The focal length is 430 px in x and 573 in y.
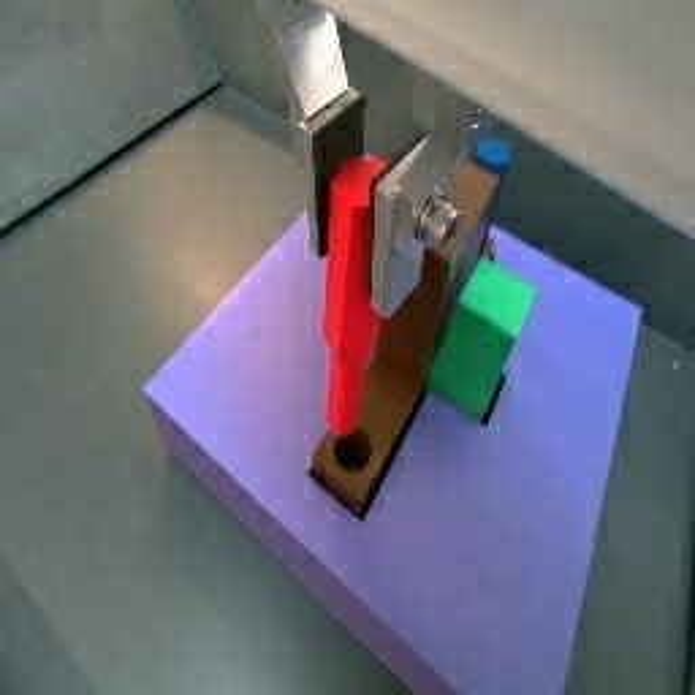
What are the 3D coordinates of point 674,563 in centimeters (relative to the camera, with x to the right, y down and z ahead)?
(20.7, 10.1, 26.0)

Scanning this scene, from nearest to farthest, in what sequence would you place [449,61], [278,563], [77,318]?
1. [449,61]
2. [278,563]
3. [77,318]

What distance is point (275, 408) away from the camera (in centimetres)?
23.4

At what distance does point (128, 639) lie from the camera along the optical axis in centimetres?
22.4

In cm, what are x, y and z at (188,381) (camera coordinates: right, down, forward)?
(-8.6, 1.5, 24.0)

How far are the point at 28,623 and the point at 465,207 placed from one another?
0.28 m

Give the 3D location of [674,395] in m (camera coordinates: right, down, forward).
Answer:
(0.257, 0.028, 0.323)

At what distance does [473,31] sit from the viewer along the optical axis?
6.8 centimetres

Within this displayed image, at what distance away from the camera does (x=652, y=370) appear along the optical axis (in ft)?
1.09

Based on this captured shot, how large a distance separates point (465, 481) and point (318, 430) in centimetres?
8.0

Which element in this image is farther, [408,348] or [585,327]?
[585,327]

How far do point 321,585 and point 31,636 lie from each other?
156 mm

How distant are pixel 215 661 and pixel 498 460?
0.17 metres

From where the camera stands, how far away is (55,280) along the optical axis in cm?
34.3

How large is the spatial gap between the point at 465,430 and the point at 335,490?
78 millimetres

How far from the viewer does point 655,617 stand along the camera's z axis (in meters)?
0.24

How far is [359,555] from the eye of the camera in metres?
0.20

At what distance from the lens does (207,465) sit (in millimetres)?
231

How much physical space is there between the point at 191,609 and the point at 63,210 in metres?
0.31

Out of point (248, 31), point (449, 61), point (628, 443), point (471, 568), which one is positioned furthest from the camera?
point (248, 31)

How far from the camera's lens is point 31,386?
295 millimetres

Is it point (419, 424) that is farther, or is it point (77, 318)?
point (77, 318)

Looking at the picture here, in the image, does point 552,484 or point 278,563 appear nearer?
point 552,484
